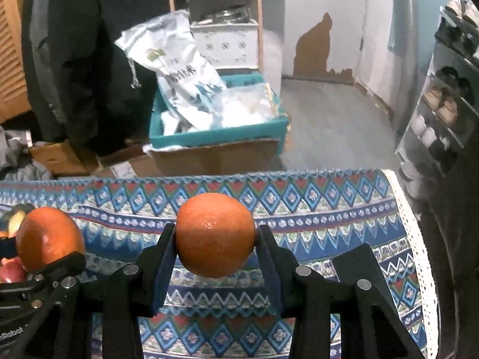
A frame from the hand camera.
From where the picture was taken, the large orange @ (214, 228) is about 9.7 centimetres away.
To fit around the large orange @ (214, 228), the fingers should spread 4.0 centimetres.
